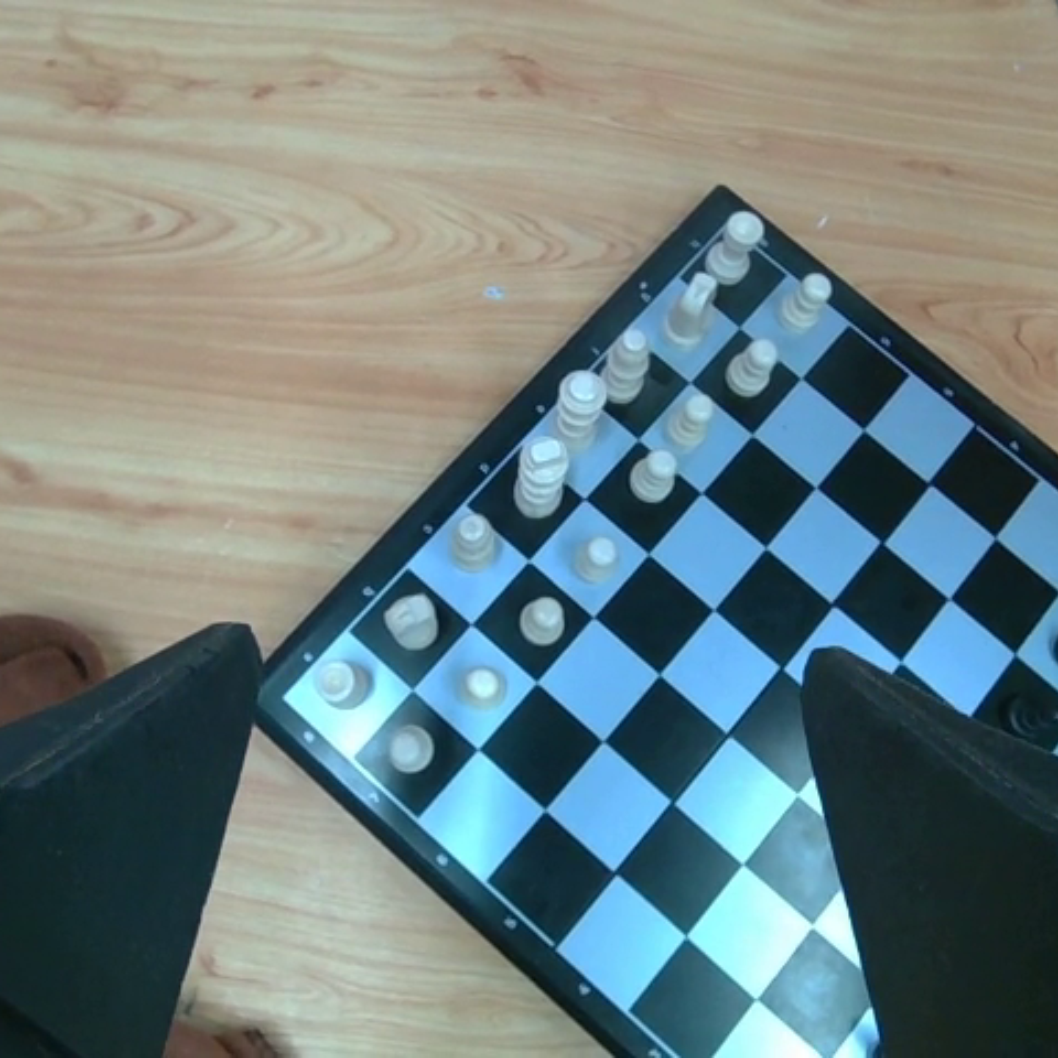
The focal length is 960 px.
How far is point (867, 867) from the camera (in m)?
0.118
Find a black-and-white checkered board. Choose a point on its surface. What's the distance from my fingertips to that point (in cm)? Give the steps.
Where the fingertips would meet: pixel (525, 657), depth ≈ 14.9 cm
Black-and-white checkered board: pixel (873, 523), depth ≈ 36.1 cm
Forward = object depth − fingertip depth = 36.1 − 14.9 = 21.2 cm
Right of the fingertips ≈ 13.1 cm
Down from the fingertips ≈ -2.4 cm
Distance = √(forward² + right² + down²) = √(21.2² + 13.1² + (-2.4)²) = 25.0 cm
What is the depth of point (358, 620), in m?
0.344
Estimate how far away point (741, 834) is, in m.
0.334
